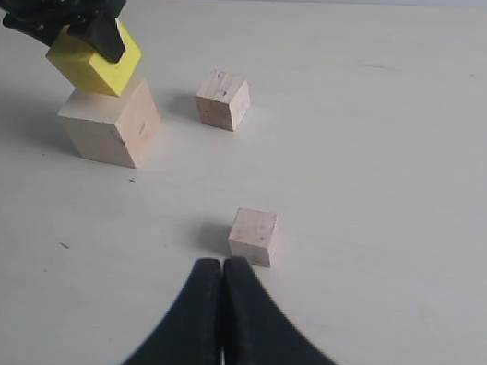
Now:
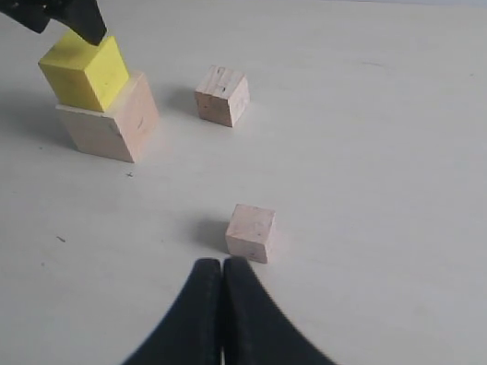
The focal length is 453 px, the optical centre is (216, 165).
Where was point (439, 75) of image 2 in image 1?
[440, 76]
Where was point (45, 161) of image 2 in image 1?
[48, 168]
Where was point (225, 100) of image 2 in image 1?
[226, 104]
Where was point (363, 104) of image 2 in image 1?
[364, 106]
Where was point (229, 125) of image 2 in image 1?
[230, 129]
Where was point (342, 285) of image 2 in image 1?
[345, 287]
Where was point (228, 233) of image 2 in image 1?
[231, 237]
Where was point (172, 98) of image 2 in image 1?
[174, 103]
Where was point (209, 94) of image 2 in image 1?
[210, 99]
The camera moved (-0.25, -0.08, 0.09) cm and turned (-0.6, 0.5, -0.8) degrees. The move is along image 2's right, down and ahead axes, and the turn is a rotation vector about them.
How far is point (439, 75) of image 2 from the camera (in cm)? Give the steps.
Same point in image 1: (440, 76)
Lens distortion: small
With the camera's turn undone = (440, 76) rotated by (0.6, -0.5, 0.8) degrees = (437, 75)
Shift in x = 437 − 439 = -2 px, too small to triangulate
Estimated depth ≈ 57.2 cm
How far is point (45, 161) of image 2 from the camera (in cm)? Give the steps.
Same point in image 1: (48, 168)
Lens distortion: small
With the camera's turn undone = (48, 168) rotated by (0.6, -0.5, 0.8) degrees = (43, 161)
Shift in x = 43 − 45 = -2 px, too small to triangulate
Estimated depth ≈ 58.1 cm
